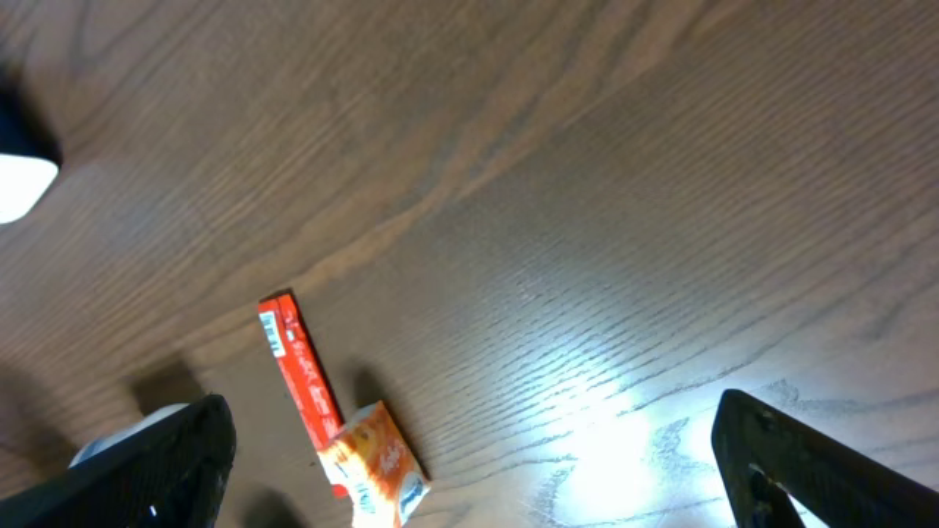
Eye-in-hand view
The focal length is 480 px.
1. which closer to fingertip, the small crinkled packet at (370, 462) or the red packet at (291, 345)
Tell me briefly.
The nearer one: the small crinkled packet.
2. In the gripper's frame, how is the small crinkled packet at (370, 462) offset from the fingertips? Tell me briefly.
You'd move 2.4 inches left, 6.5 inches down and 5.7 inches forward.
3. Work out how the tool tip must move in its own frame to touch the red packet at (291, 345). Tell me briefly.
Go 4.9 inches left, 4.8 inches down and 8.3 inches forward.
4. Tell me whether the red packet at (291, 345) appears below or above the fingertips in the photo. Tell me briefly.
In the photo, the red packet at (291, 345) is above the fingertips.
